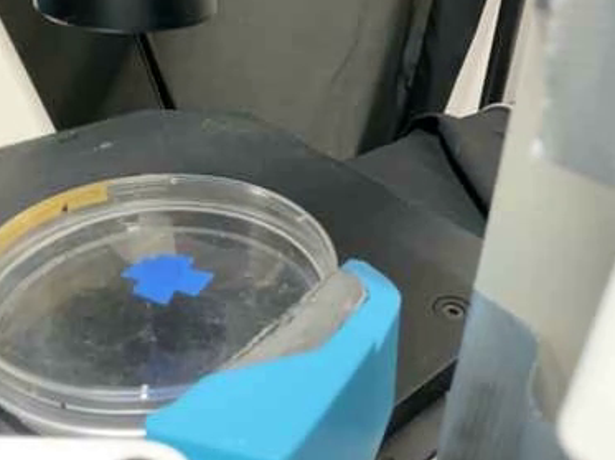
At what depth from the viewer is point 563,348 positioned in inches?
3.74

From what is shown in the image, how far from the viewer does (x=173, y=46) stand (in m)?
1.00

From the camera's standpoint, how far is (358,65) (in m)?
1.08

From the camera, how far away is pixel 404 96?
45.50 inches

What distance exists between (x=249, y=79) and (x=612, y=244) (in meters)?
0.98

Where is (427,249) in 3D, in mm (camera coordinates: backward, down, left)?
(-243, 7, -41)

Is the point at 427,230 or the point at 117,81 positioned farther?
the point at 117,81

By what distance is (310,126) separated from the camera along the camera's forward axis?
3.626 feet

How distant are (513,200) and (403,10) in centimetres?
102.5

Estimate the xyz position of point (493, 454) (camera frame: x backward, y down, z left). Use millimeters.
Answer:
(-117, 37, -30)

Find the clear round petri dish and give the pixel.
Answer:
[78,352]

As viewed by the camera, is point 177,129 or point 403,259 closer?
point 403,259

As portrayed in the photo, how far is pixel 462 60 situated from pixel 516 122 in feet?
3.50

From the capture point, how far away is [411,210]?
10.34 inches

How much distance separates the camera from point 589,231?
87 millimetres

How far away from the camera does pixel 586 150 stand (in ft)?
0.20

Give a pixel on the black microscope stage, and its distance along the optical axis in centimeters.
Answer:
(399,228), 25.2 centimeters

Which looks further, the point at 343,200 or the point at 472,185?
the point at 472,185

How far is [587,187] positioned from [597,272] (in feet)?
0.04
